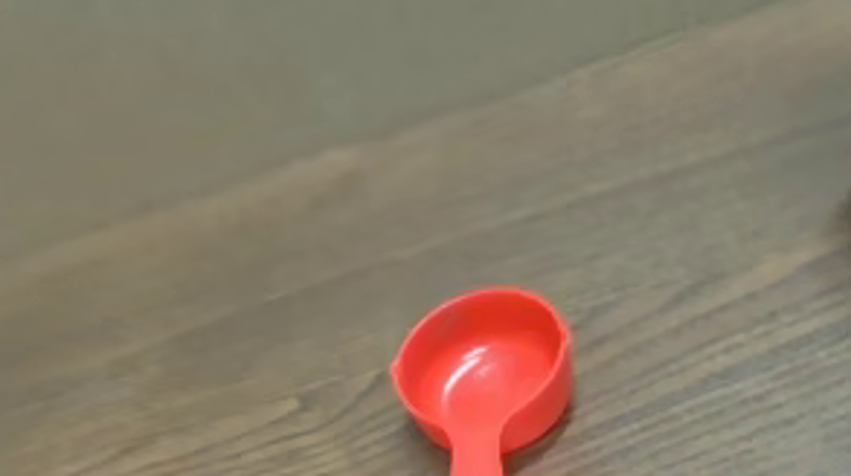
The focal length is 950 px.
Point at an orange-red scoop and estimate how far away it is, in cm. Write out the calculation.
Location: (486, 361)
Endpoints: (427, 432), (570, 382)
Size in pixels = √((570 - 427)² + (432 - 382)²) = 151 px
Actual size ≈ 5.2 cm
Depth = focal length × actual size / size in pixels = 950 × 5.2 / 151 = 32.7 cm
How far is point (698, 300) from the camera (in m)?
0.370
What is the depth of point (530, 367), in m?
0.344
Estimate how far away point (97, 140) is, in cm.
61.3
